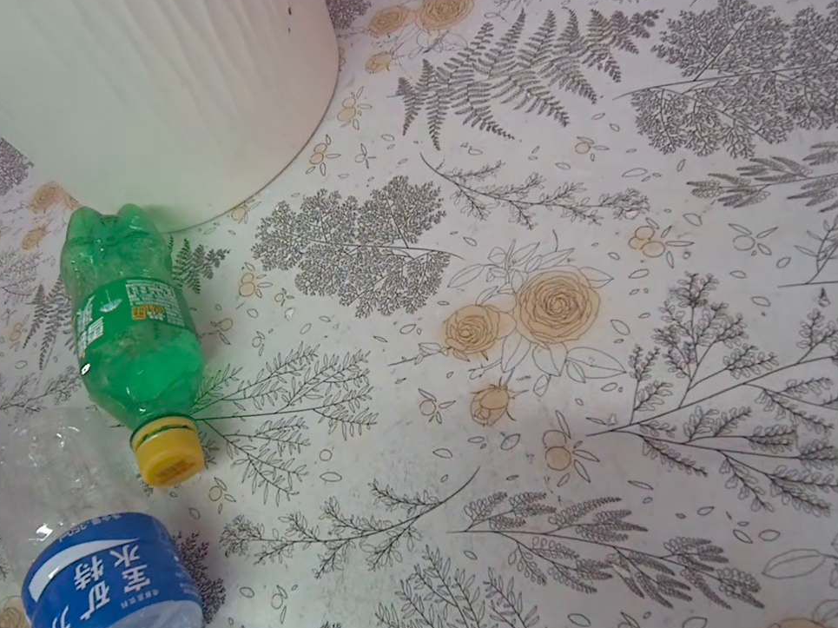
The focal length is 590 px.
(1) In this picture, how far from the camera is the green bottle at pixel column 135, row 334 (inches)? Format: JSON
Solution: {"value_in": 11.3}
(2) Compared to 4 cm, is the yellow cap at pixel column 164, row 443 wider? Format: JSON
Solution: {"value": false}
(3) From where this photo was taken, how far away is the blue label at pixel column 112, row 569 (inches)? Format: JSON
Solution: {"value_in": 9.2}
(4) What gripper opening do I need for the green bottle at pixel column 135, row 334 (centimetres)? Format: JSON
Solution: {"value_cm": 5.6}
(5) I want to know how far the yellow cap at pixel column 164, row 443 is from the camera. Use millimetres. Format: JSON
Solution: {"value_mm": 273}
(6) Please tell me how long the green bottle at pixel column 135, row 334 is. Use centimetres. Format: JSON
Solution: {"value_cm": 15.2}
